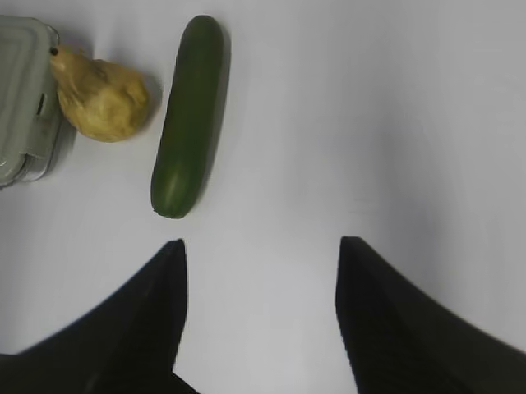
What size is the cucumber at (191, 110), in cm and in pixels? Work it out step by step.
Physical span ≈ 17.7 cm
Opposite edges: (170, 217), (211, 18)
Span in pixels = √((211 - 170)² + (217 - 18)²) = 203 px
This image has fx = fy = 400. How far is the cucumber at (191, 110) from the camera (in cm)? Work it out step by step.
Depth = focal length × physical span / span in pixels = 400 × 17.7 / 203 = 34.9 cm
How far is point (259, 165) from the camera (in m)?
0.351
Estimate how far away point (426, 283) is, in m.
0.313
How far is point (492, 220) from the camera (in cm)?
31.4
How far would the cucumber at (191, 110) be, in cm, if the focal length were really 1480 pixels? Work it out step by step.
Depth = focal length × physical span / span in pixels = 1480 × 17.7 / 203 = 129.0 cm
